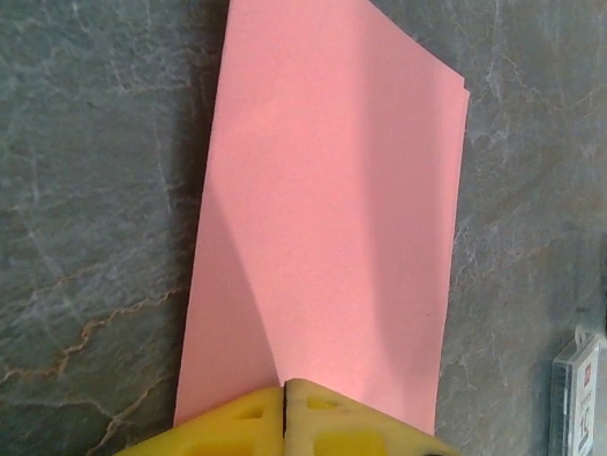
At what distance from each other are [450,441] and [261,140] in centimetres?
13.2

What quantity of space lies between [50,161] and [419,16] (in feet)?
0.347

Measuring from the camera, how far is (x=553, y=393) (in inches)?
9.64

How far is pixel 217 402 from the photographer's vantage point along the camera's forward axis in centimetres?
8.3

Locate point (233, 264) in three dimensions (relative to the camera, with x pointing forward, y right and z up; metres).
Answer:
(0.085, -0.013, -0.007)

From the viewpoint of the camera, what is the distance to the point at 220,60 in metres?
0.081

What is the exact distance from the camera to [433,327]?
14.4cm

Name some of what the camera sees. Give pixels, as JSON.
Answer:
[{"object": "clear case", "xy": [574, 405]}]

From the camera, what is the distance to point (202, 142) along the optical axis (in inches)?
3.10

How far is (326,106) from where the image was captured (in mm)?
101

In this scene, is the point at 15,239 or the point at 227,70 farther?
the point at 227,70

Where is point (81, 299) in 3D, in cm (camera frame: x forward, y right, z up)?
(6.5, -3.3, -1.1)

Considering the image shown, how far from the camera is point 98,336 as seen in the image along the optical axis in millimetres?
67

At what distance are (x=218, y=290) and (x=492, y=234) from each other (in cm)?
12.6

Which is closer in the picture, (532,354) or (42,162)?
(42,162)

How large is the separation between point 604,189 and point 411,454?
0.306 meters

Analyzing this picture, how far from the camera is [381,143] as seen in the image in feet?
0.385

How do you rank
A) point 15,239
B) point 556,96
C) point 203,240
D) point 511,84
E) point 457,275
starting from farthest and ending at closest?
point 556,96 > point 511,84 > point 457,275 > point 203,240 > point 15,239
